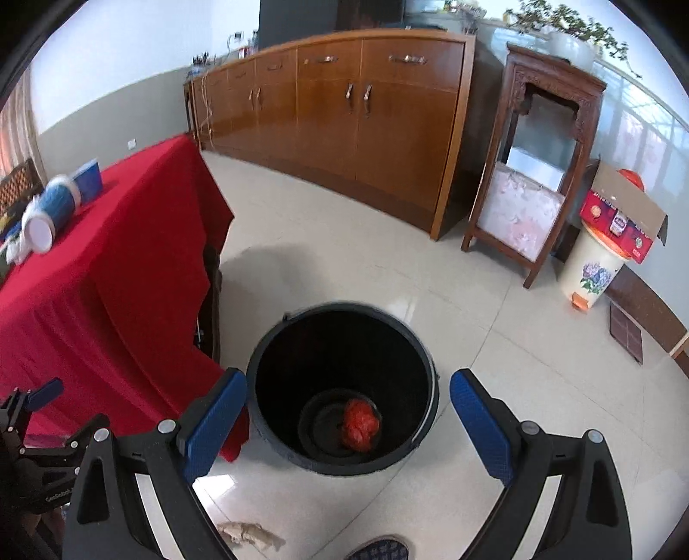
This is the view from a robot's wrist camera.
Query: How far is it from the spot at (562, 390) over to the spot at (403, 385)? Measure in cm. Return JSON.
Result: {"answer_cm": 54.6}
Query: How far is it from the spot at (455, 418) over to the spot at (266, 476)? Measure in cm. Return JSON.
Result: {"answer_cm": 41.5}
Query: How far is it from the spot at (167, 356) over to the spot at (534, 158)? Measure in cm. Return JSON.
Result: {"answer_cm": 112.9}
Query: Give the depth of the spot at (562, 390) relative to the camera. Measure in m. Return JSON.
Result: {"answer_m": 0.531}
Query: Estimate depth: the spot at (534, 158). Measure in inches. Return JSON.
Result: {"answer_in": 26.8}
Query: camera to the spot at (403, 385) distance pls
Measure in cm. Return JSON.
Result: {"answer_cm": 41.0}
